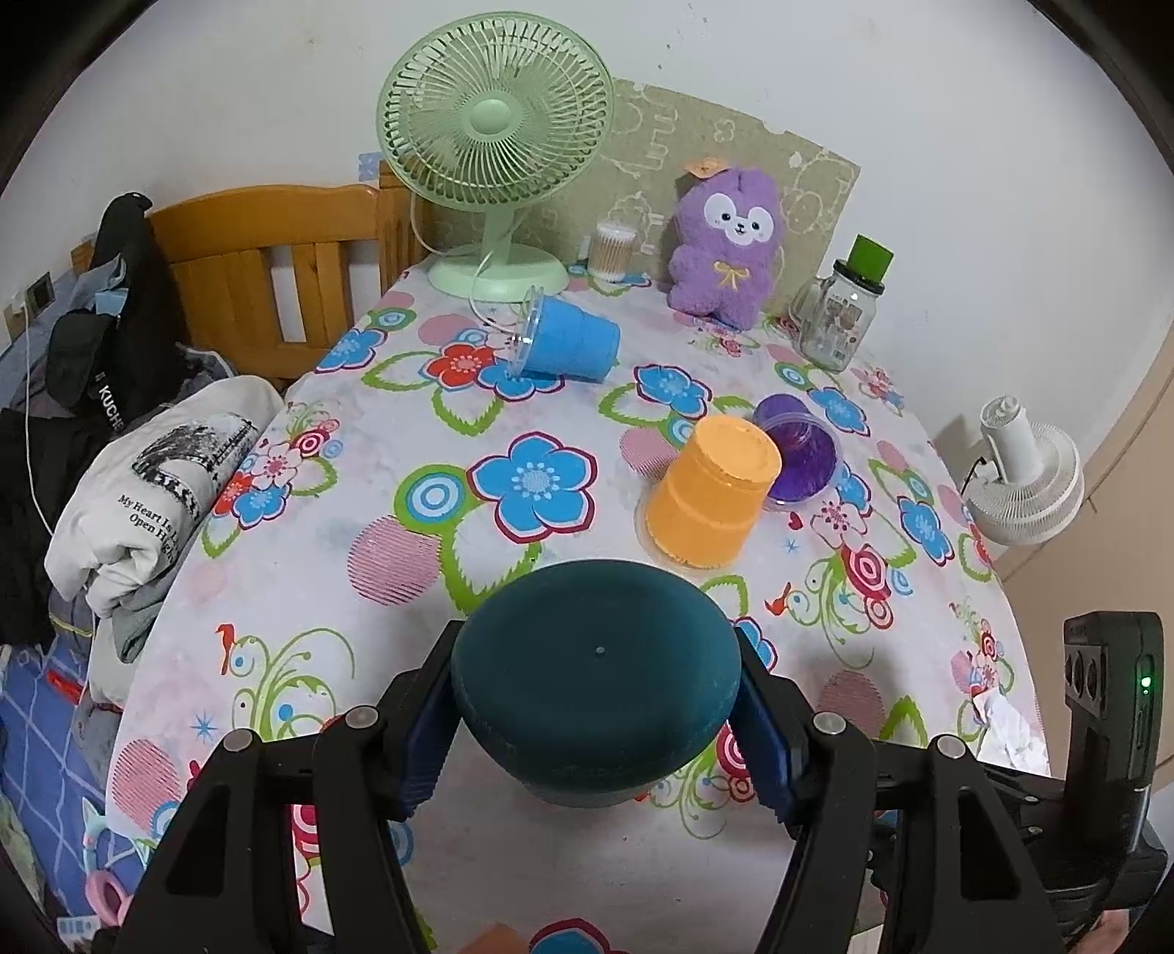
> To pick up the orange cup located at x=709, y=492, how wide is it across? In centimeters, please. Leave out the unit.
6.0
> Range to the purple cup located at x=800, y=448? In centimeters, please. Leave out the unit.
33.0
> What length does the orange cup located at x=709, y=492 have? In centimeters, please. Leave out the unit.
9.5
> Of the orange cup located at x=709, y=492 and the blue cup located at x=569, y=342, which lies nearer to the camera?
orange cup
> Could you figure out which of the wooden chair and the teal cup located at x=595, y=683 is farther away?
wooden chair
> So which is further, the purple plush or the green fan?
purple plush
